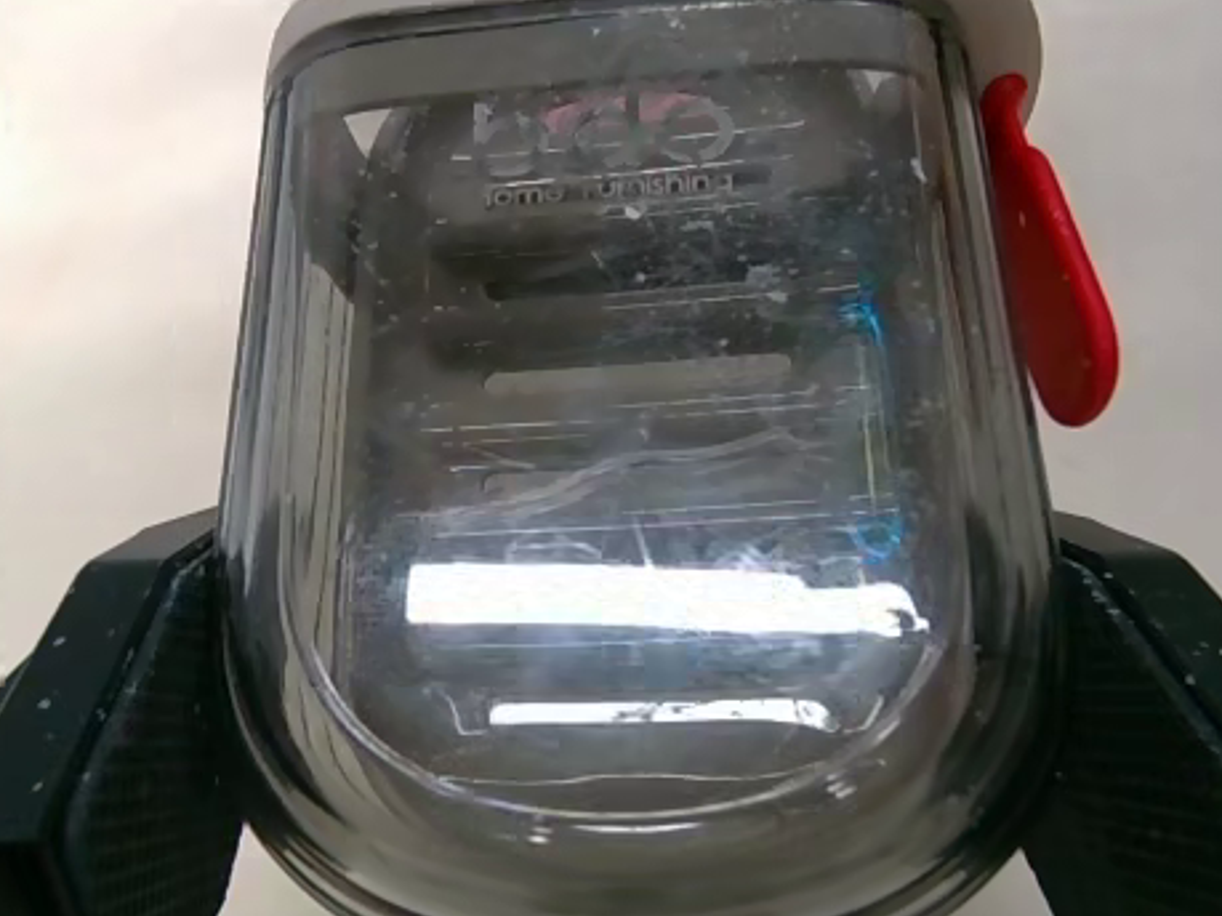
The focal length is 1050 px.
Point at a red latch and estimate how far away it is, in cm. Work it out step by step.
Location: (1055, 264)
Edges: (993, 77), (1091, 420)
Size in the image = sqrt((1091 - 993)**2 + (420 - 77)**2) = 357 px
True size ~ 3.2 cm
Distance from the camera = focal length * true size / size in the image = 1050 * 3.2 / 357 = 9.4 cm
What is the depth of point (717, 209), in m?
0.088
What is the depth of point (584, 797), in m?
0.070
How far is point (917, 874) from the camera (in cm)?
7.1
